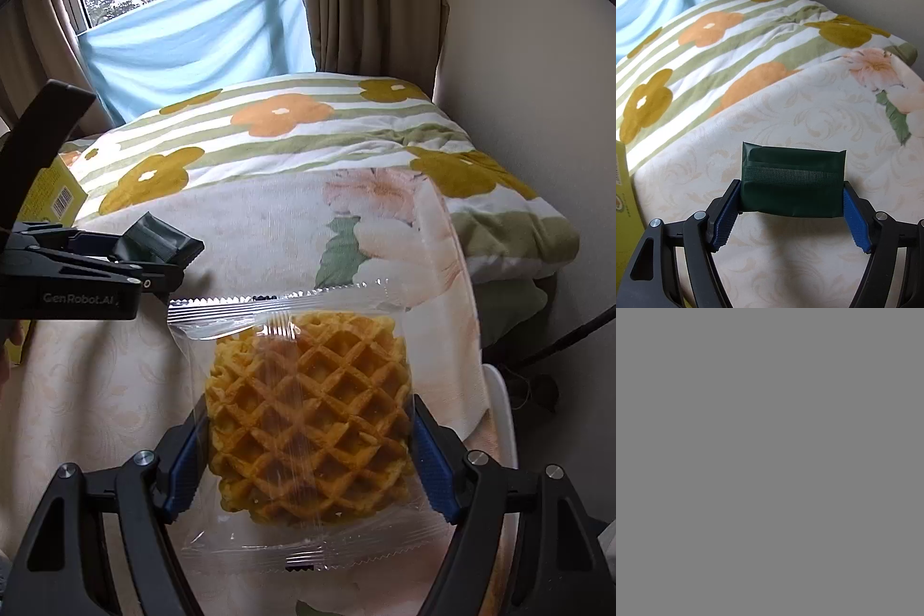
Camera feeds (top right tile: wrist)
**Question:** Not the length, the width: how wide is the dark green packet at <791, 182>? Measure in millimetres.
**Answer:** Approximately 49 mm.

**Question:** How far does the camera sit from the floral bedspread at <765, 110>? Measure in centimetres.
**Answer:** About 16.2 cm from the camera.

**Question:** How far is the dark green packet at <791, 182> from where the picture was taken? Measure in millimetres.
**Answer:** 111 mm.

